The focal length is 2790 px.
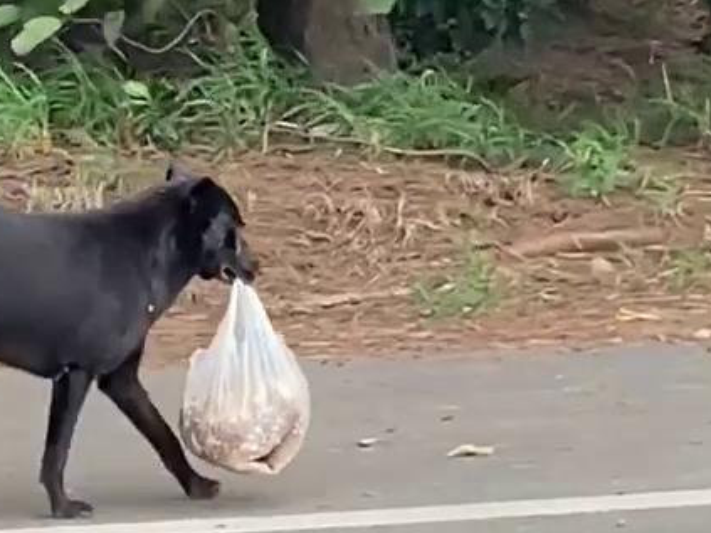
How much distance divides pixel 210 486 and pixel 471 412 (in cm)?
123

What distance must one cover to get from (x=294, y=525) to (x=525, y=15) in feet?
27.1

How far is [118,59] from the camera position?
12.0 meters

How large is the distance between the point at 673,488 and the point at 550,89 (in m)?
7.13

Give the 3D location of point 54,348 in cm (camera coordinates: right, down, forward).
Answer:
(-70, 19, 650)

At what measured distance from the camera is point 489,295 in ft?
31.2

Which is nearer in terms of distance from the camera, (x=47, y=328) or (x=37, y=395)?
(x=47, y=328)

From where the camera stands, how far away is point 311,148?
1121 cm

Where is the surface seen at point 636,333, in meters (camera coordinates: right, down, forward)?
(0.90, 0.22, 9.03)

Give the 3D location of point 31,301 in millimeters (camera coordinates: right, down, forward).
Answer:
(-749, 81, 6418)

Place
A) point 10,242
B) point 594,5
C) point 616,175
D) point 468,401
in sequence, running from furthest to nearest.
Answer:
point 594,5 → point 616,175 → point 468,401 → point 10,242

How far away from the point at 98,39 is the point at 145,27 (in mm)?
213

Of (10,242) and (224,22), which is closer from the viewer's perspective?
(10,242)

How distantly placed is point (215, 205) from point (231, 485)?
0.79 meters

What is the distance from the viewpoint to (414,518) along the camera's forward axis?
6.57 metres

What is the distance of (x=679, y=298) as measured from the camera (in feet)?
31.3

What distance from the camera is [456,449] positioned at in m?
7.38

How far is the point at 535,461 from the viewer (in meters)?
7.24

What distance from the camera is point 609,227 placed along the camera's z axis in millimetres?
10297

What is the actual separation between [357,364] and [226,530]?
90.1 inches

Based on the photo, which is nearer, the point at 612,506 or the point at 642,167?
the point at 612,506

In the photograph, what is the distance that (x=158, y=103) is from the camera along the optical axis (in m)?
11.4

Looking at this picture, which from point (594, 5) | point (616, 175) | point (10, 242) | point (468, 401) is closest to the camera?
point (10, 242)
